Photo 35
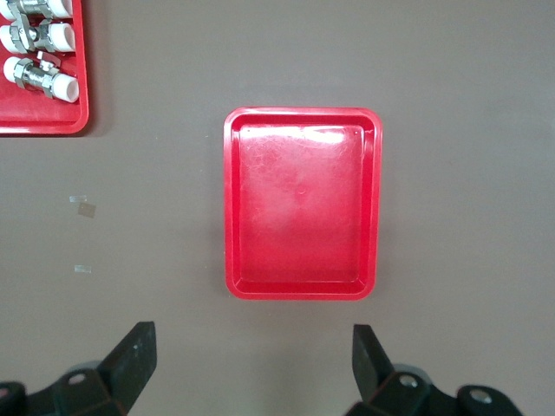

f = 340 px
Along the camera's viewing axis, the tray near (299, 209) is 60.3cm out.
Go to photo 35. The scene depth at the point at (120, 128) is 58.6cm.
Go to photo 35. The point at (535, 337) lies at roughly 63.5cm from the camera.
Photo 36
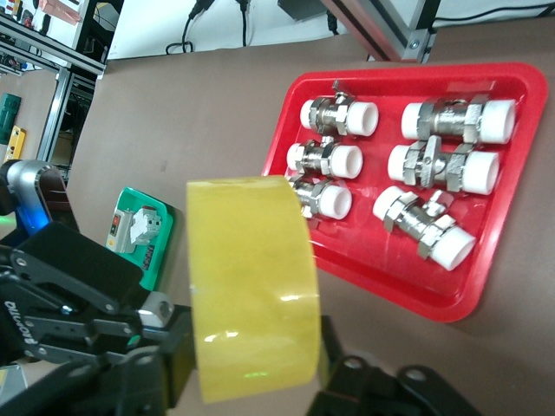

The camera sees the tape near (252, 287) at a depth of 11.4cm.
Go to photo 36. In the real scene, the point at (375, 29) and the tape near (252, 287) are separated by 38.1cm, point to point.
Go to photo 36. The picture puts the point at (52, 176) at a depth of 25.5cm.
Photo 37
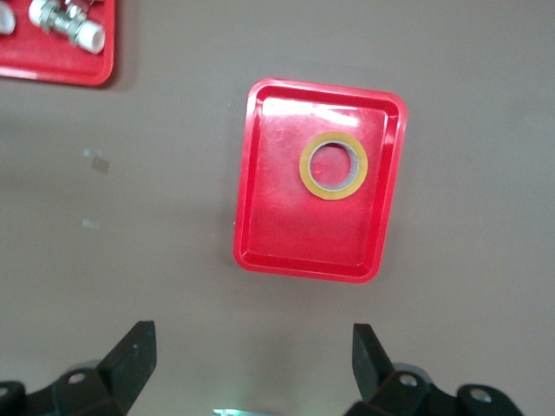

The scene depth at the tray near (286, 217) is 61.5cm.
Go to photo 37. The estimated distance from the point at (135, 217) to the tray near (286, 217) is 27.9cm.
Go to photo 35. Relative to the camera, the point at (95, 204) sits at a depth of 60.5cm.
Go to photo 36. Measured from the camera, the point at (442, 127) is 34.4cm away.
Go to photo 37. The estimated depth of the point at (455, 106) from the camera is 57.4cm.
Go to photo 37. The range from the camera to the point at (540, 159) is 58.9cm.
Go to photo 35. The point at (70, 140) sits 58.9cm from the camera.
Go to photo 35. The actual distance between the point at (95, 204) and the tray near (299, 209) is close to 36.9cm.
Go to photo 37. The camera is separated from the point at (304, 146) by 59.2cm.
